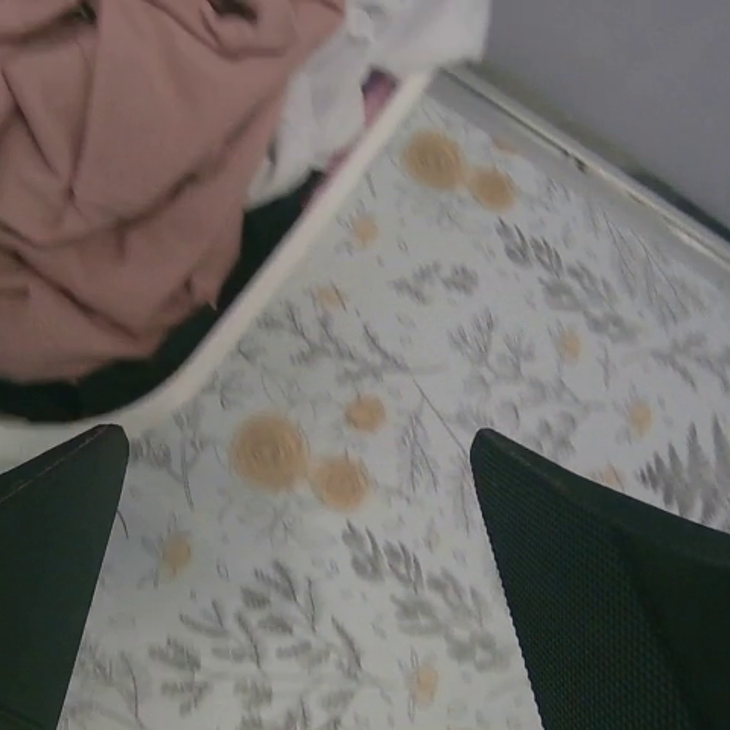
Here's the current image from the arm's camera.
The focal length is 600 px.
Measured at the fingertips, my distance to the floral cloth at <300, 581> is 16.7 centimeters.
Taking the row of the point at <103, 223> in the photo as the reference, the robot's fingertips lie below it.
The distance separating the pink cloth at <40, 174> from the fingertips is 12.3 centimeters.
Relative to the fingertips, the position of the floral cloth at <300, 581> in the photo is lower.
